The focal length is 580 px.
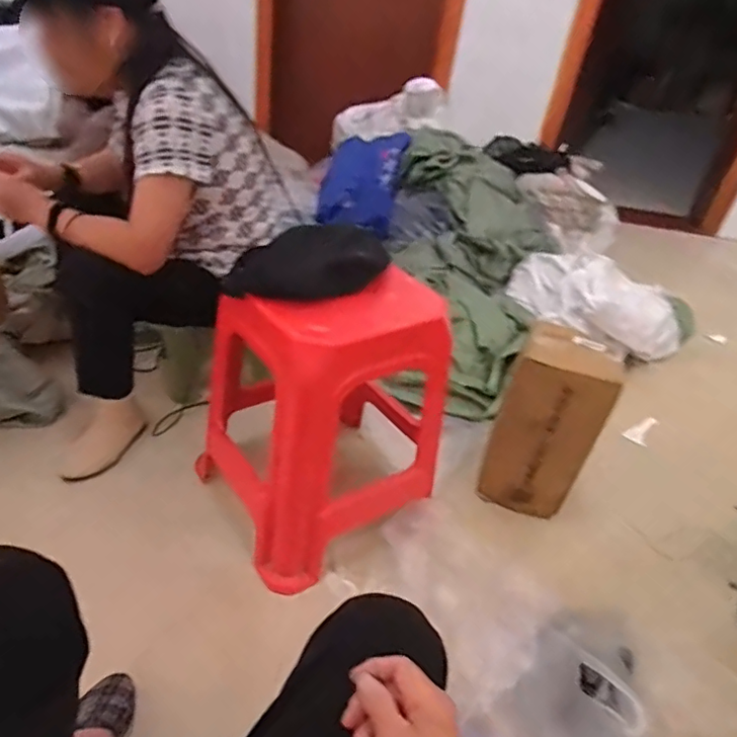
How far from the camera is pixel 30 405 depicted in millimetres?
1288

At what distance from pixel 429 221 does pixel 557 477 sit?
1.27m

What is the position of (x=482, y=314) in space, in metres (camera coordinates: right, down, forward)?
(0.333, -0.156, 1.765)

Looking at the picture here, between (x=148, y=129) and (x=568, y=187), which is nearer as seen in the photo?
(x=148, y=129)

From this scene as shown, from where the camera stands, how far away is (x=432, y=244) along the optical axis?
2.11 meters

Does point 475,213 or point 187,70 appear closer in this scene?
point 187,70

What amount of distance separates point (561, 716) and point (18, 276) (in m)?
1.61

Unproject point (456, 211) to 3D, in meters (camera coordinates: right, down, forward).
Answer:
(0.307, -0.556, 2.156)

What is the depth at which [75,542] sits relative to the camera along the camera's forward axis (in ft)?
3.64

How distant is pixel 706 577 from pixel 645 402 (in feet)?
2.15

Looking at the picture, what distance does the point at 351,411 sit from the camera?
1.31 m

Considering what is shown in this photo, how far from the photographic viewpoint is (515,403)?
3.850 feet

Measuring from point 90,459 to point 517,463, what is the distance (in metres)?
0.92

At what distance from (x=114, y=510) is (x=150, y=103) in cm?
78.8

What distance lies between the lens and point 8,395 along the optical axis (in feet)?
4.18

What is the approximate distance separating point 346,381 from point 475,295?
3.593ft

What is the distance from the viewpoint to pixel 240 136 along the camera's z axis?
3.732 ft

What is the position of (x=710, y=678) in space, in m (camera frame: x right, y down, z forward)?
(0.510, 0.466, 0.873)

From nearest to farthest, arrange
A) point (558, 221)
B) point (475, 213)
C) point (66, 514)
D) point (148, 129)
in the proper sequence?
point (148, 129), point (66, 514), point (475, 213), point (558, 221)

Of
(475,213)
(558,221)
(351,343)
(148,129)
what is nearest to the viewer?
(351,343)

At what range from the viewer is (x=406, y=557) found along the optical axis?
3.414ft

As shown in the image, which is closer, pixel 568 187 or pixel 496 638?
pixel 496 638

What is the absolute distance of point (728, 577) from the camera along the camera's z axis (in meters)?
1.22
